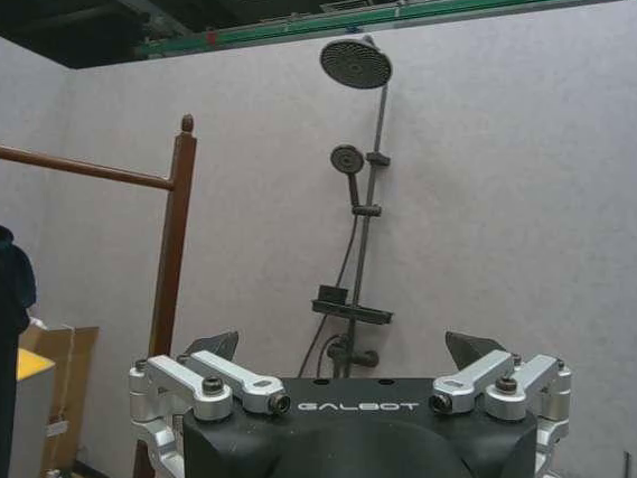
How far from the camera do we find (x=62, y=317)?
7.909 feet

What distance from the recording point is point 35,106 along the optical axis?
2399 mm

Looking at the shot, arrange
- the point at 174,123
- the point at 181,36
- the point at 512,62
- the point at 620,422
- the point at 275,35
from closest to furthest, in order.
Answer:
the point at 620,422 → the point at 512,62 → the point at 174,123 → the point at 275,35 → the point at 181,36

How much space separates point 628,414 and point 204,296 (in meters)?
1.58

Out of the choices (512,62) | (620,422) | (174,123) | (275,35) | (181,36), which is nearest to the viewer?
(620,422)

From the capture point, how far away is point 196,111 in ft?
6.80

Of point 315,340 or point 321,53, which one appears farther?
point 315,340

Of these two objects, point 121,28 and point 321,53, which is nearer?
point 321,53

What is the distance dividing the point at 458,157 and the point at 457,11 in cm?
215.2

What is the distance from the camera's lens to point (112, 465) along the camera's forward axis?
2128mm

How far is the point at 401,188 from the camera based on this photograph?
157.3 centimetres

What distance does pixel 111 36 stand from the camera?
507.8 cm

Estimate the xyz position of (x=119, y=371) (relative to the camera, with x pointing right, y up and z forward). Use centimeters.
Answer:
(-98.5, -65.4, 216.3)

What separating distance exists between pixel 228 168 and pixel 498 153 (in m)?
1.12

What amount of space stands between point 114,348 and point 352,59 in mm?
1797

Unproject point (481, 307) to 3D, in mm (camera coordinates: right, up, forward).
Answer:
(527, -220, 1408)

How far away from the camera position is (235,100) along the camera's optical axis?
1970 mm

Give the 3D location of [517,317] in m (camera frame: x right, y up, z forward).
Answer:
(0.620, -0.244, 1.354)

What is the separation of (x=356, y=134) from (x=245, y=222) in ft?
1.97

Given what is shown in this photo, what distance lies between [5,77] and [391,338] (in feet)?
7.66

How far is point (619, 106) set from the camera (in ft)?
4.18

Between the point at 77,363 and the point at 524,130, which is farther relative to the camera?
the point at 77,363

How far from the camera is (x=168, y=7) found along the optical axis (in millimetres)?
4373
